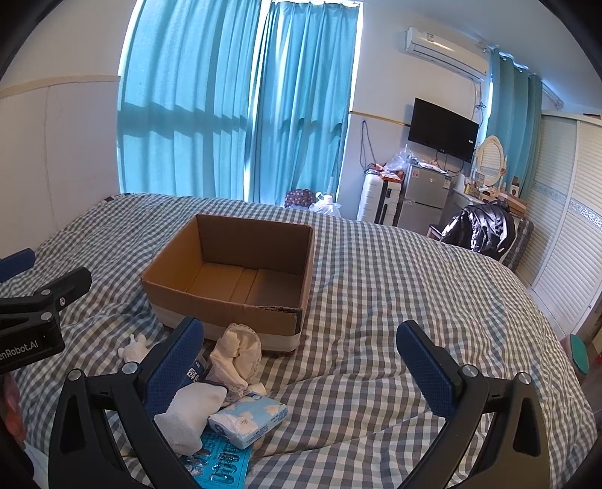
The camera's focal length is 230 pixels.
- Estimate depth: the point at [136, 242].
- 46.1 cm
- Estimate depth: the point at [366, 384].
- 25.1 cm
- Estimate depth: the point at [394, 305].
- 38.5 cm
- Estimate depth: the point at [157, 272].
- 28.6 cm
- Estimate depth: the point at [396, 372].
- 28.3 cm
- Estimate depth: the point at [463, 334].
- 31.7 cm
